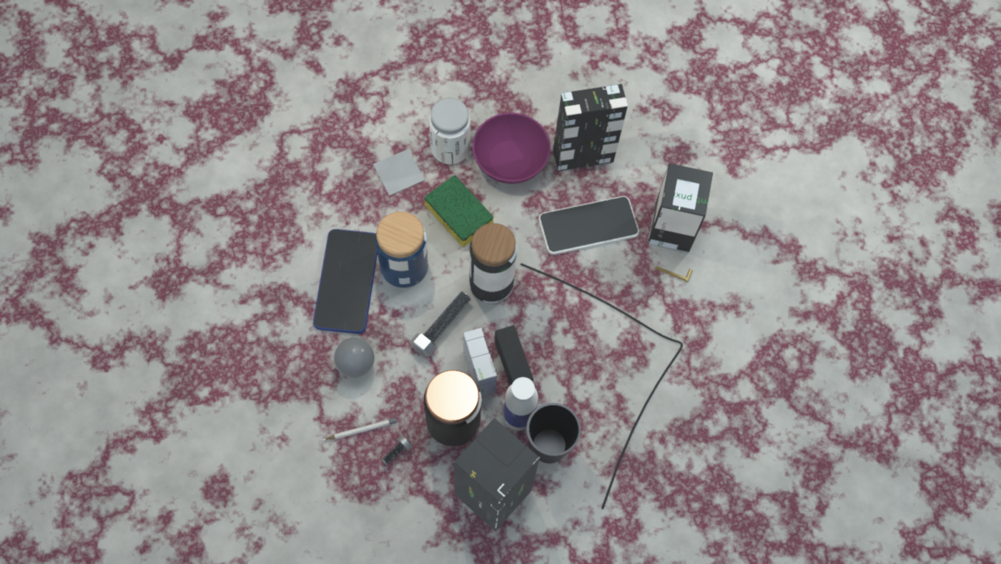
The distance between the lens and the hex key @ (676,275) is 1.70 m.
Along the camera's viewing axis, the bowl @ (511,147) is 1.77 m out.
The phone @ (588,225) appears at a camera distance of 1.72 m.
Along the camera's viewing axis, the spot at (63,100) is 1.78 m out.
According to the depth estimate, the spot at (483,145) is 1.76 m from the camera.
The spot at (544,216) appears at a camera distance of 1.72 m.
